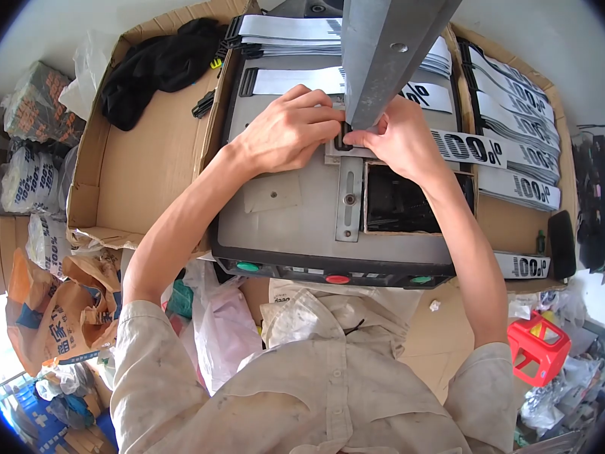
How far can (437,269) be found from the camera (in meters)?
0.309

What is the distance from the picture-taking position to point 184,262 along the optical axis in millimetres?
289

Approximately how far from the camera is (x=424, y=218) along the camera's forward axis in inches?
11.45

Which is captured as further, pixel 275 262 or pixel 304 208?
pixel 275 262

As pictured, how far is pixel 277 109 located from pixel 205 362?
2.454ft

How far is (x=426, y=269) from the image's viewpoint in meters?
0.311

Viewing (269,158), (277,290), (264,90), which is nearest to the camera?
(269,158)

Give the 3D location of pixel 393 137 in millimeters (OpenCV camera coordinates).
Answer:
(98, -97, 225)

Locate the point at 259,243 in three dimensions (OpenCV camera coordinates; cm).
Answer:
(-6.0, 2.3, 31.7)

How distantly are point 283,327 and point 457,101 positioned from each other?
55.4cm

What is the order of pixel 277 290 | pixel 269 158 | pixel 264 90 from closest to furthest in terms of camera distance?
pixel 269 158, pixel 264 90, pixel 277 290

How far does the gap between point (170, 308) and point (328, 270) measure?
98.7cm

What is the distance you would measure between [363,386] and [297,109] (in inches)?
14.47

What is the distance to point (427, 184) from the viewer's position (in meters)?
0.220

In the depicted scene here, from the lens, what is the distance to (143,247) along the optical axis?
0.826 ft

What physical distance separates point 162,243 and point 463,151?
0.450m

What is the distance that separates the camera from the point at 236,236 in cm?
31.9

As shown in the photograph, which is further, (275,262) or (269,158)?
(275,262)

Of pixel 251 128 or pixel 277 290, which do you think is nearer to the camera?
pixel 251 128

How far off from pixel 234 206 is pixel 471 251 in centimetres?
31.5

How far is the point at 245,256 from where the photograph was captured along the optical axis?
1.106 feet

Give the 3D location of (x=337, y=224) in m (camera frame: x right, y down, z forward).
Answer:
(0.044, -0.004, 0.290)

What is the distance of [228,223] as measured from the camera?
318 millimetres
